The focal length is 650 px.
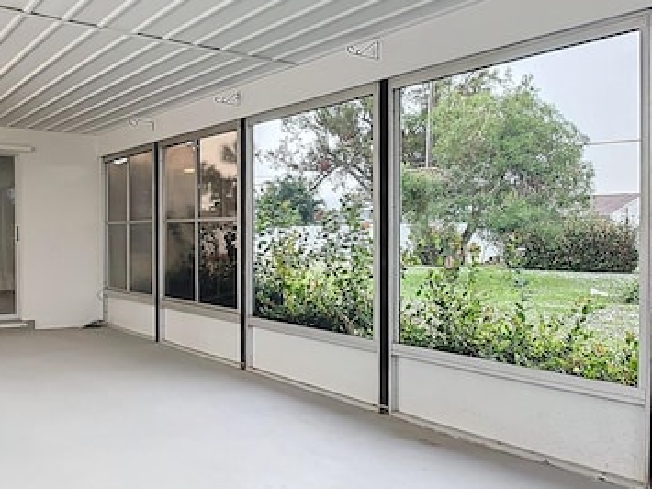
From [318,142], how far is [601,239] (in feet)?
9.16

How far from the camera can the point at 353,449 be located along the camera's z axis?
13.3 ft

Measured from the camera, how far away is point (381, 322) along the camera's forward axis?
4.86 metres

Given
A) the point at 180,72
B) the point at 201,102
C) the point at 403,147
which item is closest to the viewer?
the point at 403,147

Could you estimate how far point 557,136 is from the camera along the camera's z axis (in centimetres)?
375

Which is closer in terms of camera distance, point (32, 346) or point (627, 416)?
point (627, 416)

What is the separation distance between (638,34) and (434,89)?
59.1 inches

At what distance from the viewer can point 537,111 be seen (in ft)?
12.7

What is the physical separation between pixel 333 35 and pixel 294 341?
8.81 feet

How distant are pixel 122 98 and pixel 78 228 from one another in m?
3.19

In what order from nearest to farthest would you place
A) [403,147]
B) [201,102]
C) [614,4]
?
[614,4] → [403,147] → [201,102]

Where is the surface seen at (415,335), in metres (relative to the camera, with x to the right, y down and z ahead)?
(0.66, 0.65, 4.66)

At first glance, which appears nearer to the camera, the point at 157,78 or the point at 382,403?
the point at 382,403

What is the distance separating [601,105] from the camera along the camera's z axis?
11.5 feet

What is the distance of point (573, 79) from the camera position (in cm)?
364

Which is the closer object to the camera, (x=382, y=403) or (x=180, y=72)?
(x=382, y=403)

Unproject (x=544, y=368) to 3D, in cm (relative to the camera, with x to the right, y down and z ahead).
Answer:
(130, 73, 377)

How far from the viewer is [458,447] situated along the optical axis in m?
4.05

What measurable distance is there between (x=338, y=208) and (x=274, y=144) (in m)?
1.15

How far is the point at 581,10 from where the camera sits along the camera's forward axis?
3451 millimetres

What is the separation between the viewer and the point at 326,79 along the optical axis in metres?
5.33

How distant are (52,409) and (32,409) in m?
0.15

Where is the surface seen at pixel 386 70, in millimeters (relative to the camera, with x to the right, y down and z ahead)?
(458, -1297, 4746)
